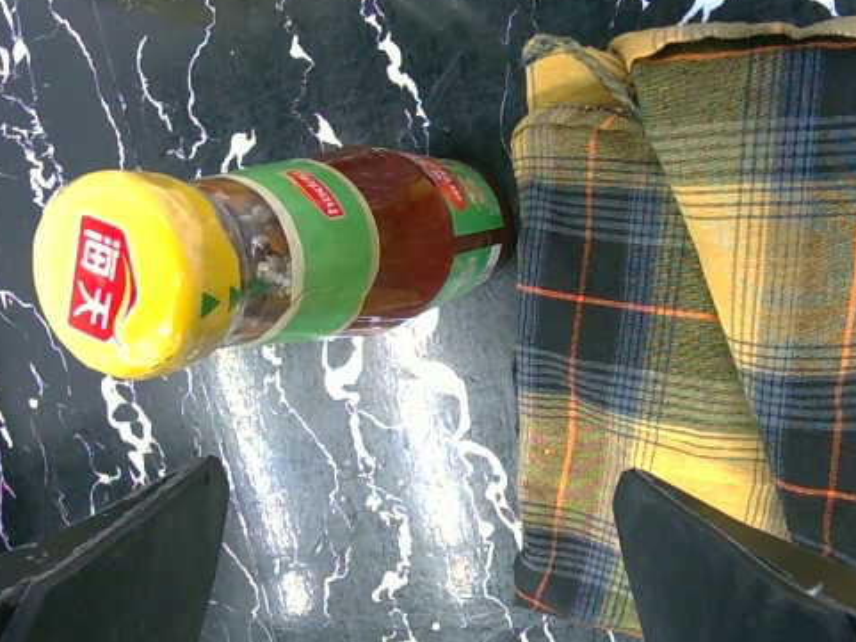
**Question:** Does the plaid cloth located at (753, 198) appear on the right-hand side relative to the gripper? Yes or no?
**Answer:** Yes.

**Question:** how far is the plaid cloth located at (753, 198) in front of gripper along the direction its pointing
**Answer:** Around 9.1 cm to go.

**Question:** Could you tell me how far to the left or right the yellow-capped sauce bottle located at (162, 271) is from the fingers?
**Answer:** Roughly 3.7 cm left for the yellow-capped sauce bottle located at (162, 271).

